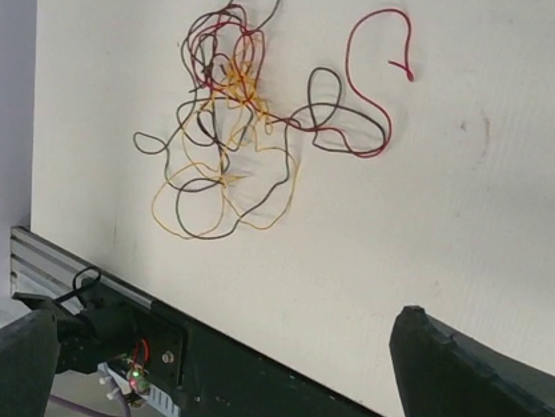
Operator: Can you tell me which is farther away, the surface at <97, 123> or the surface at <418, 175>? Format: JSON
Robot: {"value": "surface at <97, 123>"}
Operator: Between the surface at <145, 199> and the surface at <298, 45>, which is at greater depth? Format: JSON
Robot: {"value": "surface at <145, 199>"}
Operator: I want to know how far the surface at <254, 313> is from the camera. (Unit: cm) Roughly is fine. Format: JSON
Robot: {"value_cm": 54}
Operator: Depth order question: does the surface at <132, 155> come after the surface at <462, 319> going away from the camera? Format: JSON
Robot: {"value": true}
Operator: Quick check: how far is the surface at <254, 313> from the surface at <132, 155>? (Unit: cm) Roughly is fine. Format: JSON
Robot: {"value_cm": 23}
